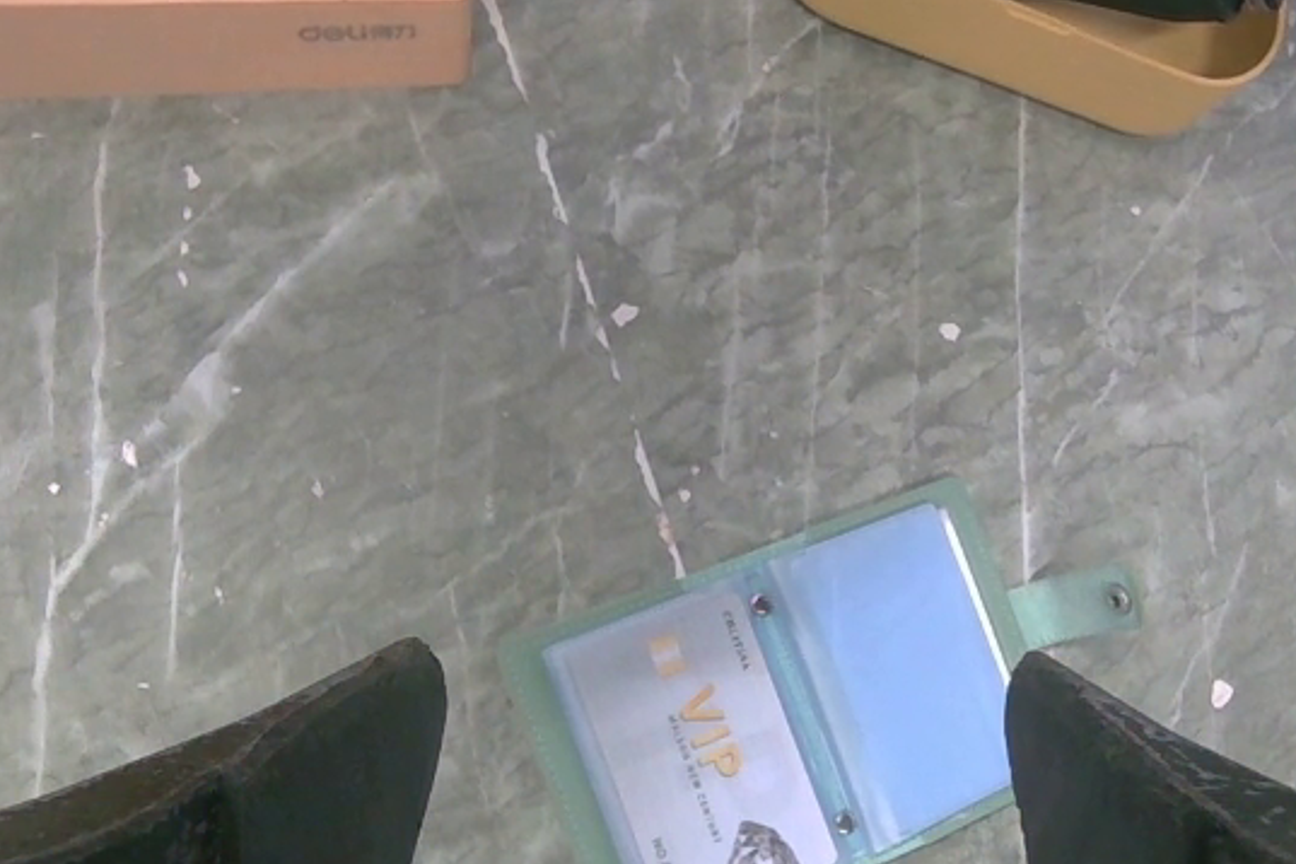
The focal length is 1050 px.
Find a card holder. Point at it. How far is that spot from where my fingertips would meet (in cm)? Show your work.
Where the fingertips would meet: at (721, 664), depth ≈ 14.9 cm
Card holder: at (771, 725), depth ≈ 30.9 cm
Forward = object depth − fingertip depth = 30.9 − 14.9 = 16.0 cm
Right of the fingertips ≈ 0.8 cm
Down from the fingertips ≈ 3.7 cm
Distance = √(forward² + right² + down²) = √(16.0² + 0.8² + 3.7²) = 16.4 cm
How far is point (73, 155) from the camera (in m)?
0.290
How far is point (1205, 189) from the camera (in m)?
0.404
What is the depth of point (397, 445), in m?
0.303
